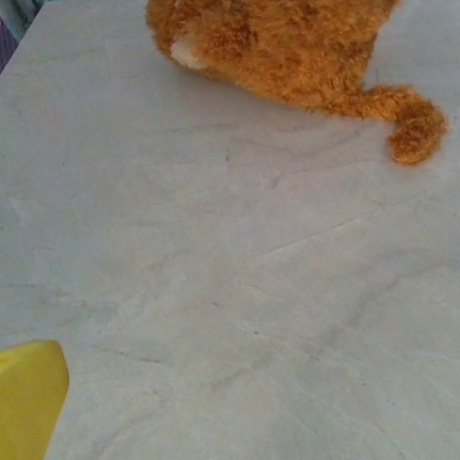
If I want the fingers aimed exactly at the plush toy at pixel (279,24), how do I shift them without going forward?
Right by 4 millimeters, then up by 60 millimeters

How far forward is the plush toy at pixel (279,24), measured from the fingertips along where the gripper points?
204 millimeters

